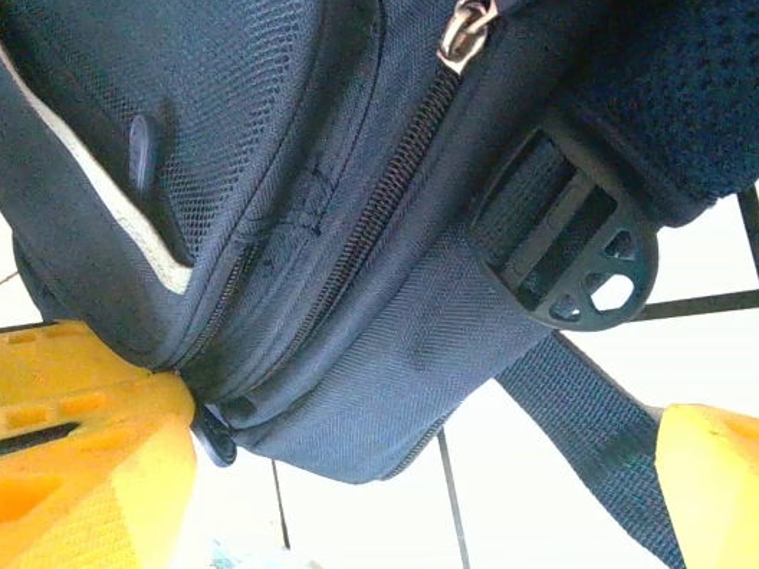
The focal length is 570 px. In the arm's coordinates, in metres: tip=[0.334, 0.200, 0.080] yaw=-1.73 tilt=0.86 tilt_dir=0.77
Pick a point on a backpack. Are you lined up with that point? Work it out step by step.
Backpack: at (327, 153)
Spot straight below the gripper: (598, 368)
Gap right in the picture: about -0.030 m
Gap up in the picture: about 0.051 m
Picture right, in the arm's axes = (cos(yaw), sin(yaw)) = (cos(-1.73), sin(-1.73)) = (-0.159, -0.987)
Picture up, in the arm's axes = (-sin(yaw), cos(yaw)) = (0.987, -0.159)
Move = gap right * picture right + gap up * picture up = -0.030 * (-0.159, -0.987) + 0.051 * (0.987, -0.159) = (0.055, 0.022) m
New position = tip + move = (0.334, 0.200) + (0.055, 0.022) = (0.389, 0.222) m
Length of the move = sqrt(0.055^2 + 0.022^2) = 0.059 m
Lined up (within 0.02 m)? 0.059 >= 0.02, so no
